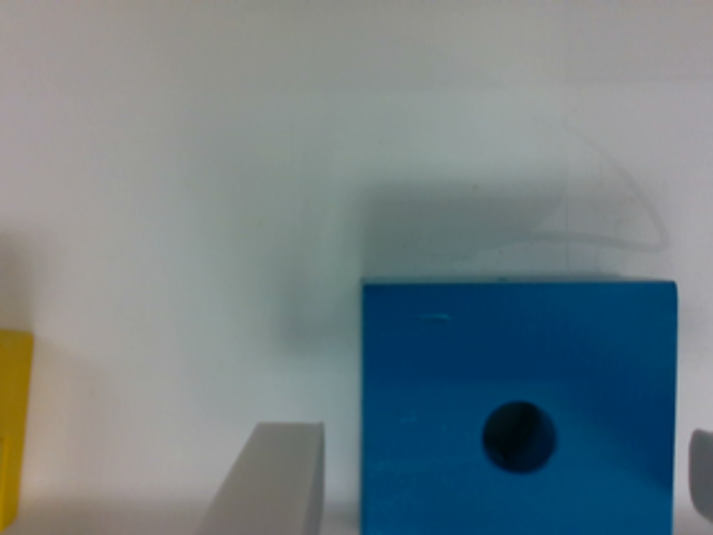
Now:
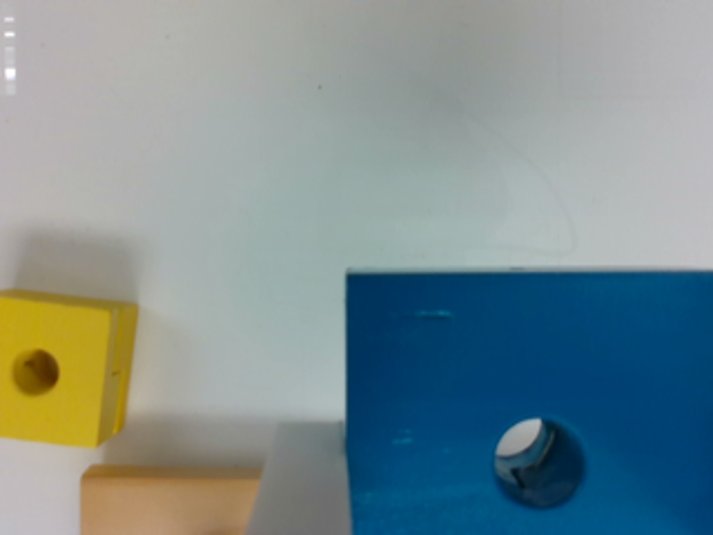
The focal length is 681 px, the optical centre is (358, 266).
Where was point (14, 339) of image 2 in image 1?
out of view
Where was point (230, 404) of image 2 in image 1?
[179, 484]
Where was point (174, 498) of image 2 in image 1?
out of view
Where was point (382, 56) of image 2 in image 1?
out of view
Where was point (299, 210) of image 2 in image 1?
[280, 187]
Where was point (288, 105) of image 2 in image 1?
[261, 25]
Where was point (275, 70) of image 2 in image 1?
out of view
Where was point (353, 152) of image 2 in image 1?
[361, 97]
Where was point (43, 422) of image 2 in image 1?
out of view
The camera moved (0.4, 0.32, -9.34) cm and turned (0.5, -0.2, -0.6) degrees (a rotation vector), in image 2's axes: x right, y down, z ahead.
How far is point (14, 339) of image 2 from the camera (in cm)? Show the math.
In image 1: out of view, so can't triangulate
Depth by eye ≈ 24.3 cm
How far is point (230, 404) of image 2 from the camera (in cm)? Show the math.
In image 1: (179, 484)
Lens distortion: small
Corrected for the turn = (179, 484) rotated by (-0.5, 0.2, 0.6) degrees = (179, 488)
Disparity in y = 488 − 404 = 84 px
Pixels from centre = 488 − 266 = 222 px
Depth = (focal length × move down − pixels from centre × move ahead) / disparity = (681 × 0.32 − 222 × (-9.34)) / 84 = (217.92 − (-2073.48)) / 84 = 2291.4 / 84 = 27.3 cm
